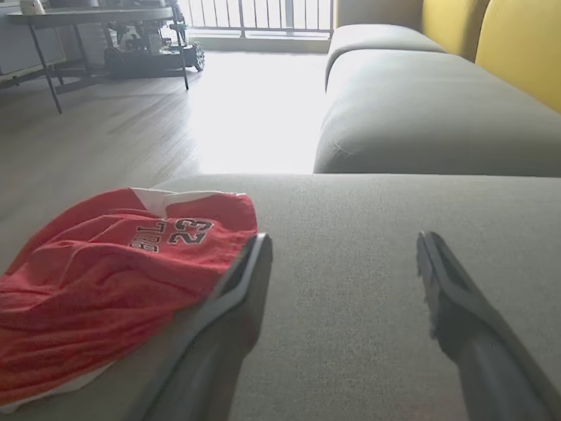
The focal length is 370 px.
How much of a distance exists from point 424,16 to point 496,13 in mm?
1098

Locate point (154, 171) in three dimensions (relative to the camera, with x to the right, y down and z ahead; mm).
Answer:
(-436, -140, 1371)

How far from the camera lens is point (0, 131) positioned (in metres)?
1.788

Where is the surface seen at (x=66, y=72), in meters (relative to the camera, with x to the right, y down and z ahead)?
(-1.338, -0.870, 2.459)

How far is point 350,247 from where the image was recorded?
33.3cm

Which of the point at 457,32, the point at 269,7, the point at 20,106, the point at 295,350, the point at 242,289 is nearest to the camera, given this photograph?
the point at 242,289

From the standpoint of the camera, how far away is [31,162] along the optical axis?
1.484 m

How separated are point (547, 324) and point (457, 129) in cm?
48.4

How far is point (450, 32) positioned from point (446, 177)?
1.538 m

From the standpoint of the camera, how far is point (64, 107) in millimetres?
2035

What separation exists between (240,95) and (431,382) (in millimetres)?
2091

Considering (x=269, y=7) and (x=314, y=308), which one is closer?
(x=314, y=308)

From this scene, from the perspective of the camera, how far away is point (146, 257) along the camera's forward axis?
282 millimetres

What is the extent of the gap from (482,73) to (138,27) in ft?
7.779

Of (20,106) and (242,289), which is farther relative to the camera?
(20,106)

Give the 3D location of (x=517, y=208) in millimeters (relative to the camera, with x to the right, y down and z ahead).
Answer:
(249, 0, 359)

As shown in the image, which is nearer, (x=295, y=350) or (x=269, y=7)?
(x=295, y=350)

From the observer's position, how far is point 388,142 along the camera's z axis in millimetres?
639

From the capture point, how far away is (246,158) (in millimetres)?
1429

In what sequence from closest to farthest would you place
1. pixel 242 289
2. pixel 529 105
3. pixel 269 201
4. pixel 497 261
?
1. pixel 242 289
2. pixel 497 261
3. pixel 269 201
4. pixel 529 105

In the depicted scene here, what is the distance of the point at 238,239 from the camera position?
0.329 metres

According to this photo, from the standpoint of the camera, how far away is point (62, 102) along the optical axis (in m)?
2.131

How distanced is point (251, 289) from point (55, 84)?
2777 mm
